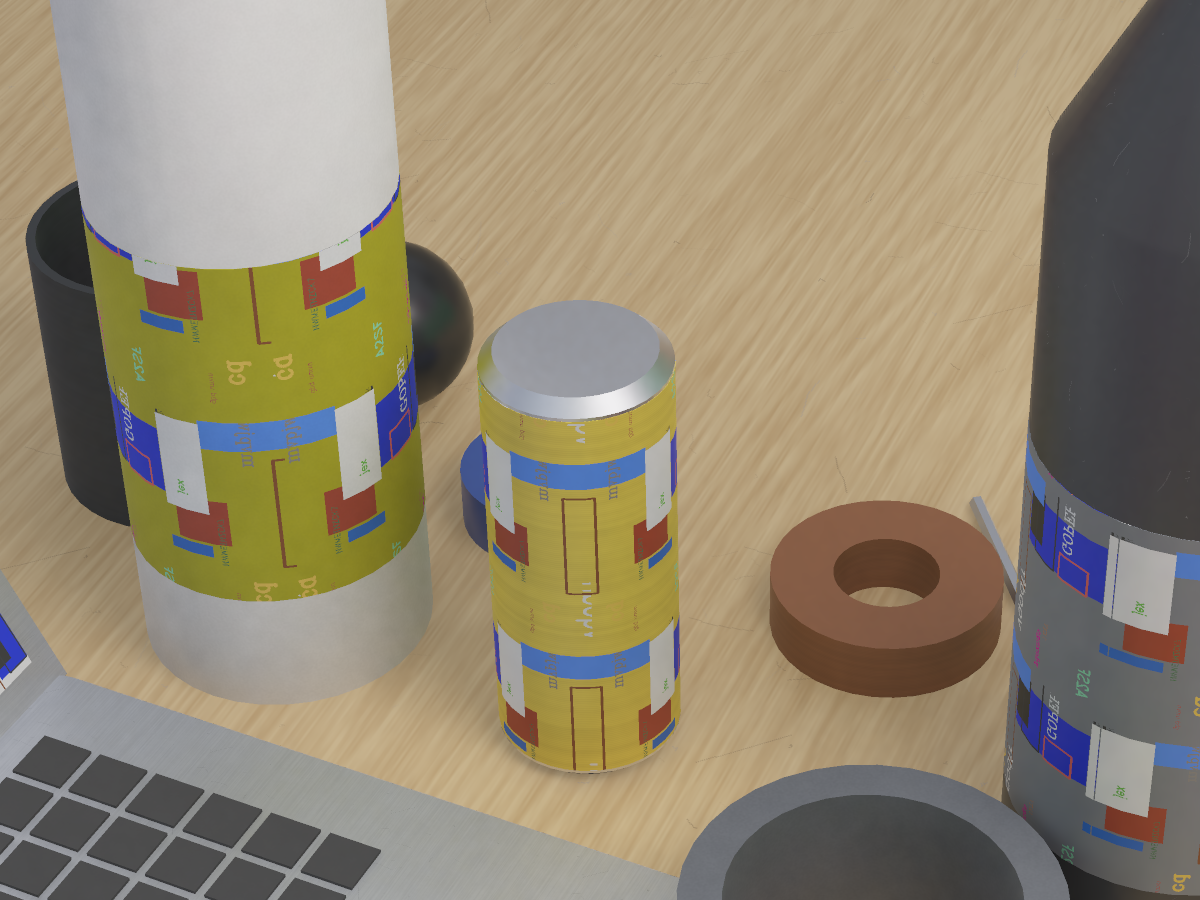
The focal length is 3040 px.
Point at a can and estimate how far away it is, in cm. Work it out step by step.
Location: (582, 533)
Endpoints: (575, 300), (582, 773)
Apparent span = √((582 - 575)² + (773 - 300)²) = 473 px
Real span ≈ 13.9 cm
Distance = focal length · real span / apparent span = 3040 · 13.9 / 473 = 89.3 cm
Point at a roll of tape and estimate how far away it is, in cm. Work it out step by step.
Location: (880, 635)
Endpoints: (770, 599), (1002, 599)
Apparent span = 1002 - 770 = 232 px
Real span ≈ 6.9 cm
Distance = focal length · real span / apparent span = 3040 · 6.9 / 232 = 90.4 cm
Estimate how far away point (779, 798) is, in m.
0.794
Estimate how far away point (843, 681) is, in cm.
89.6
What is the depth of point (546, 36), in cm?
121.4
